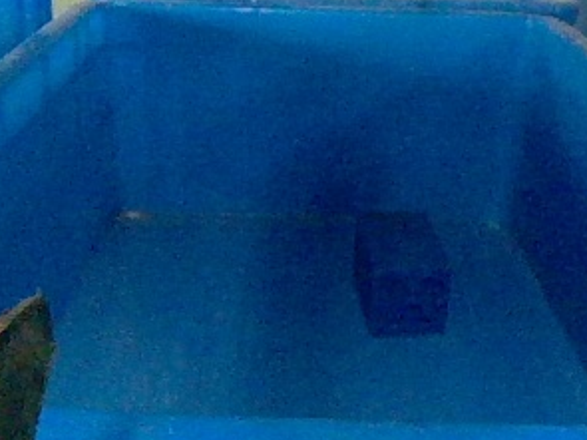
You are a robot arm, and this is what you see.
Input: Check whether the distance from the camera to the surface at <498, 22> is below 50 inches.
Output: Yep.
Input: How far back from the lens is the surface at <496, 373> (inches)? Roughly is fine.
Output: 17 inches.
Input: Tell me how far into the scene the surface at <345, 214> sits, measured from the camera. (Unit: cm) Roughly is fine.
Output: 59 centimeters.
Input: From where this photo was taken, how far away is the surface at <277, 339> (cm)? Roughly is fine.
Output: 47 centimeters.
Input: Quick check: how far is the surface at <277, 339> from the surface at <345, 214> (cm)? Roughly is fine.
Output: 15 centimeters.
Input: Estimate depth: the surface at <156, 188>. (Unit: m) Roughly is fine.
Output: 0.59 meters.
